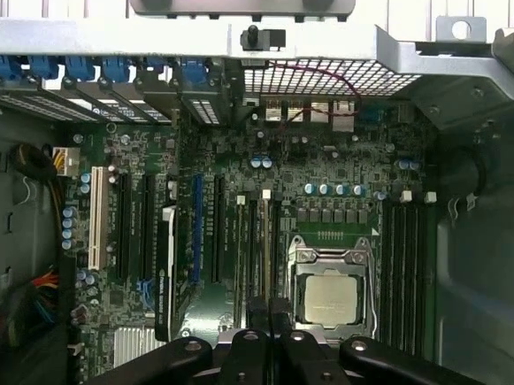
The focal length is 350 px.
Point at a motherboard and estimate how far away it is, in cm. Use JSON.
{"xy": [191, 220], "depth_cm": 27.0}
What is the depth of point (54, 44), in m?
0.15
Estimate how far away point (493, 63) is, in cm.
16.7
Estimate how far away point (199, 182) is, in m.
0.30
